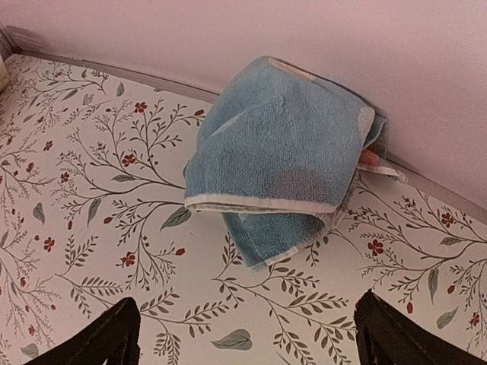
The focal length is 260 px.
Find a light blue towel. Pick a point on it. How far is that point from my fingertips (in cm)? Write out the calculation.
Where the fingertips would meet: pixel (248, 313), depth: about 9.3 cm
Light blue towel: pixel (284, 134), depth: about 17.8 cm
Ahead = object depth - fingertip depth = 17.8 - 9.3 = 8.5 cm
Right of the fingertips: about 2.7 cm
Down from the fingertips: about -8.4 cm
Distance = sqrt(ahead^2 + right^2 + down^2) = sqrt(8.5^2 + 2.7^2 + (-8.4)^2) = 12.3 cm
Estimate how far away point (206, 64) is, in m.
0.271
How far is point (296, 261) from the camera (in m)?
0.204
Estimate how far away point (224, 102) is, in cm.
20.4
